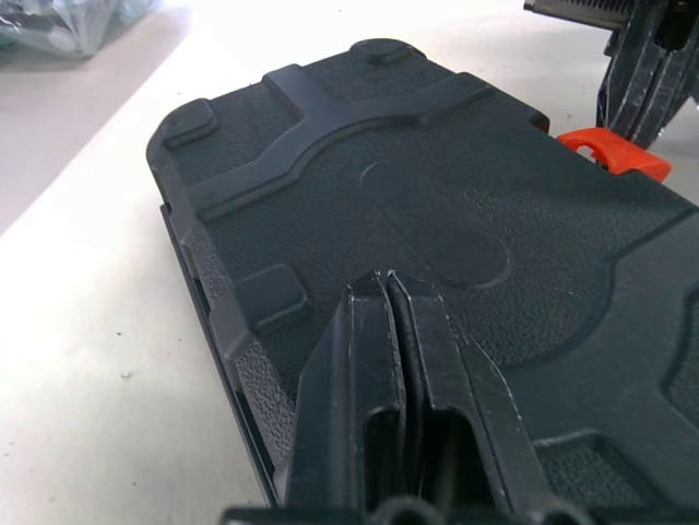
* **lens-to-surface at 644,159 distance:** 0.143 m
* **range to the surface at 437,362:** 0.065 m
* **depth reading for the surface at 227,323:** 0.115 m
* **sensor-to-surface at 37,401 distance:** 0.168 m
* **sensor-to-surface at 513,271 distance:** 0.114 m
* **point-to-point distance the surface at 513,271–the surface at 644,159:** 0.073 m
